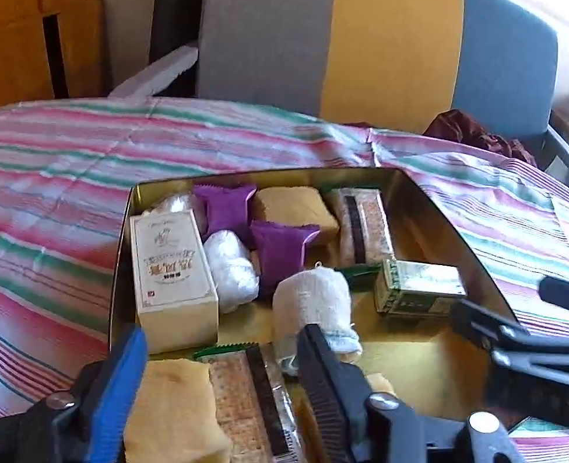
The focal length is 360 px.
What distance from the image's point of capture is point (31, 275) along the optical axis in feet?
0.871

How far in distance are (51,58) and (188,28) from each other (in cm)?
46.9

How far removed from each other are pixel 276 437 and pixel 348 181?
0.253 m

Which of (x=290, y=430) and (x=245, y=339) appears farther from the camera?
(x=245, y=339)

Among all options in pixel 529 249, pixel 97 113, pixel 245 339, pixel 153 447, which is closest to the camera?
pixel 153 447

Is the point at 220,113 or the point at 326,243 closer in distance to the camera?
the point at 326,243

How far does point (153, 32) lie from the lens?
1.002 metres

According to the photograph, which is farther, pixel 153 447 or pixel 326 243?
pixel 326 243

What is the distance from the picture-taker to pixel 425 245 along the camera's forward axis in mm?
340

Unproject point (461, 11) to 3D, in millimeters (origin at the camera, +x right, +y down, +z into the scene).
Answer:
(532, -606, 788)

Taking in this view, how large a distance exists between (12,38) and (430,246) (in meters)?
1.121

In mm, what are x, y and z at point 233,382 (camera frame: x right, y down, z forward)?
(-29, 93, 206)

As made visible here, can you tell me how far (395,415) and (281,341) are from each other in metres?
0.152

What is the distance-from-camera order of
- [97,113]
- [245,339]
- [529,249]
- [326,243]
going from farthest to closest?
[97,113] > [529,249] > [326,243] > [245,339]

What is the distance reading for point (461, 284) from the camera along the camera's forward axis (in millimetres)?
264

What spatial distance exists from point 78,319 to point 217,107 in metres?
0.386

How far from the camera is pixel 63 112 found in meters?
0.521

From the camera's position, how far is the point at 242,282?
25.2cm

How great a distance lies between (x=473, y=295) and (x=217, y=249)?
8.47 inches

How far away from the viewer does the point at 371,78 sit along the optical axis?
3.001ft

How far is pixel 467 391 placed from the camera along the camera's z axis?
0.236m

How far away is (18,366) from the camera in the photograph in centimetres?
19.9

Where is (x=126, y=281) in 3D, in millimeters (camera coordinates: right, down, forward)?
(-106, 34, 226)
